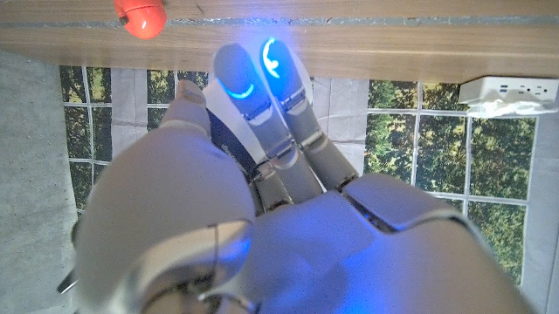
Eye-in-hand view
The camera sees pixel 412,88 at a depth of 0.490 metres.
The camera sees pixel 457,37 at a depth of 0.289 metres.
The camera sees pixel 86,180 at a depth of 0.820 metres.
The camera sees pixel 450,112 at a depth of 0.479 metres.
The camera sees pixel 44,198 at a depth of 0.770 metres.
